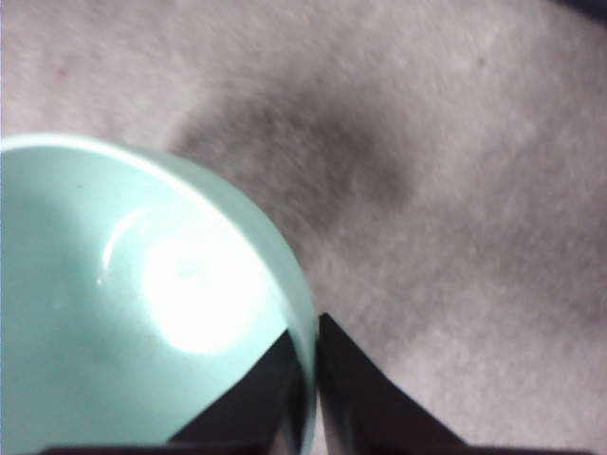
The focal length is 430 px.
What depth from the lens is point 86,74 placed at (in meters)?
0.175

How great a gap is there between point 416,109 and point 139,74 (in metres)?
0.107

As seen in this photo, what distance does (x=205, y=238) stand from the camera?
0.491 feet

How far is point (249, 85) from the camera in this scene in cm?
15.6

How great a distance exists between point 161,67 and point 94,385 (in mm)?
120

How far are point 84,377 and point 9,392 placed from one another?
0.023 metres

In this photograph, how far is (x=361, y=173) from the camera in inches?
5.84

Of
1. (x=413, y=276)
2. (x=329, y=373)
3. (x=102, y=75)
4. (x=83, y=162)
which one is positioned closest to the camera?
(x=329, y=373)

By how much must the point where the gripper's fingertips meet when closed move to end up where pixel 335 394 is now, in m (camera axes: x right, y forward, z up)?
(0.004, -0.033, -0.006)

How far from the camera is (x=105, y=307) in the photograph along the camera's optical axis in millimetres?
162

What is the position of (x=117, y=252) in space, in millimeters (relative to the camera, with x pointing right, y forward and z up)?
(-71, 158, -10)

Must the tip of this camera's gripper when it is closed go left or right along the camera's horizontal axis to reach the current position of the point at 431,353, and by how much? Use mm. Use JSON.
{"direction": "right", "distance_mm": 41}

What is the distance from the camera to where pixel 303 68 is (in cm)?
15.0

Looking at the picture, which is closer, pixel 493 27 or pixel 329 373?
pixel 329 373

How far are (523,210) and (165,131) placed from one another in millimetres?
132

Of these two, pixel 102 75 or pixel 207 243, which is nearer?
pixel 207 243

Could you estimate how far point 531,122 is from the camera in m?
0.132

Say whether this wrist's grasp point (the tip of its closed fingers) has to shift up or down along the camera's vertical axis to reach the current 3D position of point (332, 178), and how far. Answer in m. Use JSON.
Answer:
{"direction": "up", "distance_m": 0.047}

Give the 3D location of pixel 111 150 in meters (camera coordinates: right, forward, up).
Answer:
(-0.045, 0.098, 0.017)

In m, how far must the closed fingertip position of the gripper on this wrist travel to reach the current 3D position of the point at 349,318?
0.035

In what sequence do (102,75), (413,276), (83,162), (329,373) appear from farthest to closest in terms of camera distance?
(102,75) → (413,276) → (83,162) → (329,373)

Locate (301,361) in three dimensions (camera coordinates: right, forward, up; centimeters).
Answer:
(-0.2, 9.7, -3.1)

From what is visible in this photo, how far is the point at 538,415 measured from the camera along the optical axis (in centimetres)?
14.1

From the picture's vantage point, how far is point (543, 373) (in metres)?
0.139

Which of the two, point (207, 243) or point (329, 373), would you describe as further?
point (207, 243)

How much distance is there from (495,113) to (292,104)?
6.7 cm

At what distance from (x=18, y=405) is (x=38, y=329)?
0.080 ft
